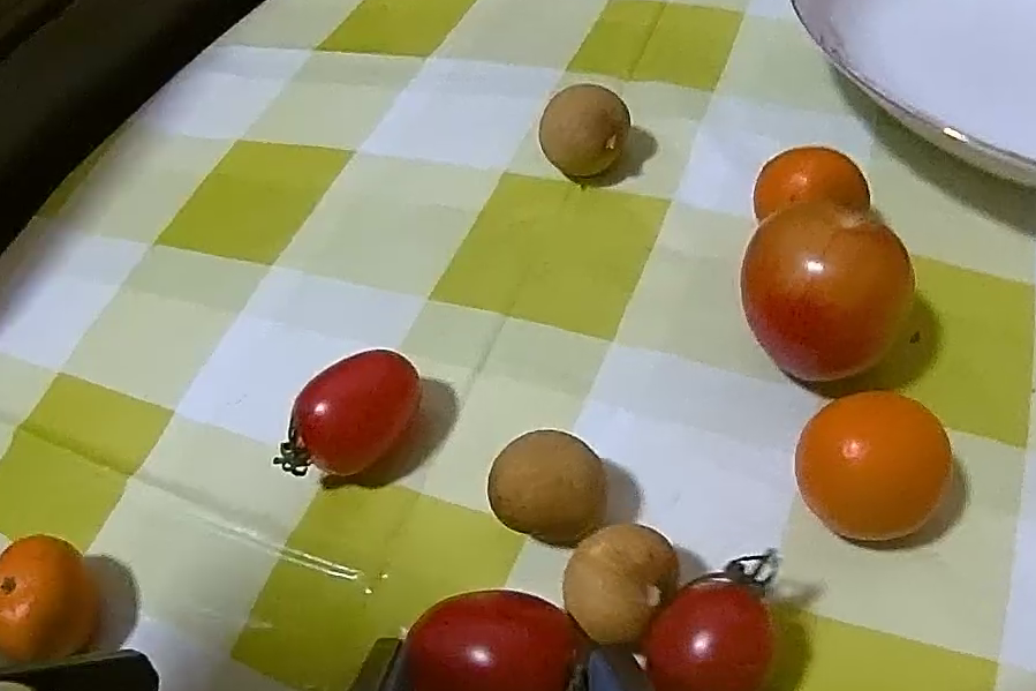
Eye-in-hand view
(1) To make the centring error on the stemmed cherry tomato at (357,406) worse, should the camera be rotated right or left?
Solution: Right.
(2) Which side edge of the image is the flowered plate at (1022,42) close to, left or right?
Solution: Right.
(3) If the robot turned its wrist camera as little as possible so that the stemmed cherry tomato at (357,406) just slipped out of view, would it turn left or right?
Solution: Right.
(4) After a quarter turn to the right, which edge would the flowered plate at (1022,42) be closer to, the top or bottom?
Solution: Bottom.
